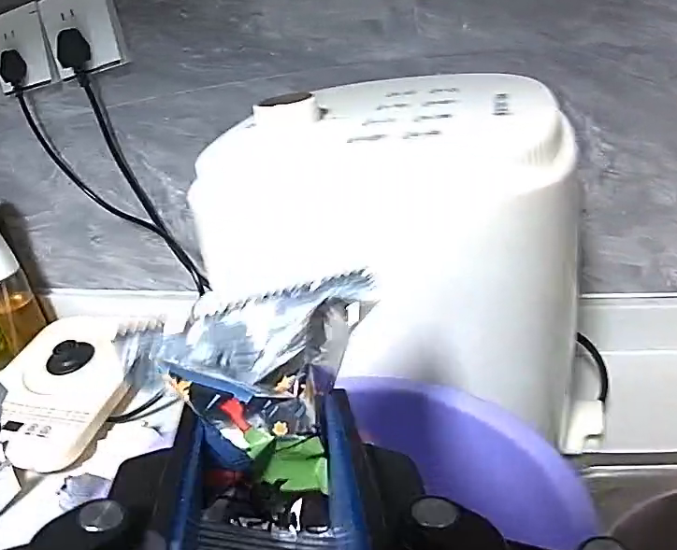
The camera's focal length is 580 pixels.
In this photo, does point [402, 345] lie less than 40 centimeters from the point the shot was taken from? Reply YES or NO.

YES

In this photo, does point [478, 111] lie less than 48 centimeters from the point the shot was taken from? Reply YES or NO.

YES

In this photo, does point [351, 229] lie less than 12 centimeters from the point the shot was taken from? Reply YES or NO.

NO

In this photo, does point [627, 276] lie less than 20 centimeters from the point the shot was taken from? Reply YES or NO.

NO

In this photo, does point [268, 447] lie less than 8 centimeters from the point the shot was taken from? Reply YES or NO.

NO

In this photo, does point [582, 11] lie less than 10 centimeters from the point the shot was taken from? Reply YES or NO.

NO

